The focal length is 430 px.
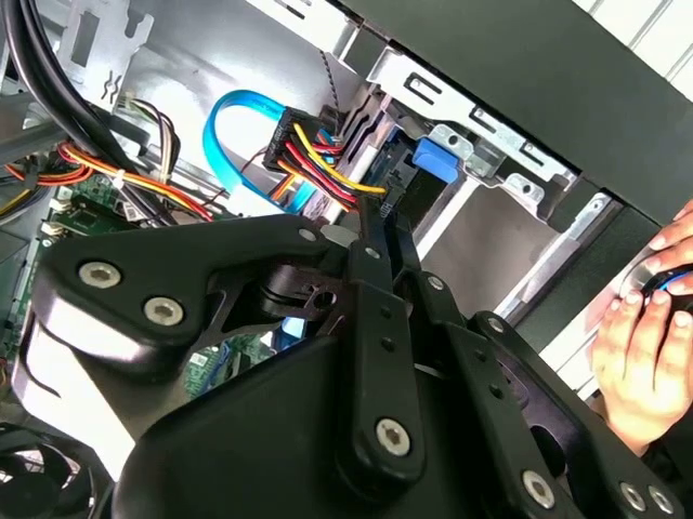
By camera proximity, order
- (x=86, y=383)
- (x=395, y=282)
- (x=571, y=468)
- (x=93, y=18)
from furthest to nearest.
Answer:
(x=93, y=18) > (x=395, y=282) > (x=571, y=468) > (x=86, y=383)

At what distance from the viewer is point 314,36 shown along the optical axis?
0.411 feet

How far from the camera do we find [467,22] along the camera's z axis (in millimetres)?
122

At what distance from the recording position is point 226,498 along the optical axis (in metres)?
0.053

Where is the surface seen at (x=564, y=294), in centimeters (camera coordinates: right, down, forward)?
(8.5, 1.5, 16.6)

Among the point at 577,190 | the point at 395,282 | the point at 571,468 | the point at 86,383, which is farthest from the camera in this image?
the point at 577,190

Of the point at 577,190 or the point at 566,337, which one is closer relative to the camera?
the point at 577,190

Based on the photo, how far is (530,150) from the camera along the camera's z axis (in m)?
0.144

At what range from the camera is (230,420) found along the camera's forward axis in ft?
0.206

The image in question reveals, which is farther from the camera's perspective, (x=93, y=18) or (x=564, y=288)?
(x=93, y=18)

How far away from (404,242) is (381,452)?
0.295ft

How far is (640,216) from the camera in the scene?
152mm

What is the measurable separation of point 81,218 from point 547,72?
28.2cm

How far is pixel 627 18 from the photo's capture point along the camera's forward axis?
0.918ft

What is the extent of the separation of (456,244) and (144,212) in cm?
19.0

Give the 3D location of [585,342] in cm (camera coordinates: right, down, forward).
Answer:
(22.9, 8.2, 40.6)

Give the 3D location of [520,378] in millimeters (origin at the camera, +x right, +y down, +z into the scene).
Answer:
(43, 30, 105)

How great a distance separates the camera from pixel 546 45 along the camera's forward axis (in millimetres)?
125

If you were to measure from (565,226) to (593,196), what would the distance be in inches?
0.56

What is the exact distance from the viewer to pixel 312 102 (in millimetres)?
291

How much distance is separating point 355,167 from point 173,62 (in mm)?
182

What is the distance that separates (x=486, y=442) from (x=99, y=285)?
0.068 metres
